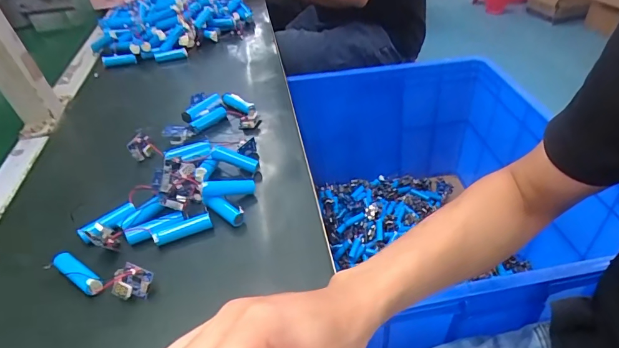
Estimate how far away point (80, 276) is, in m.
0.32
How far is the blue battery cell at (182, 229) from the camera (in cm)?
35.7
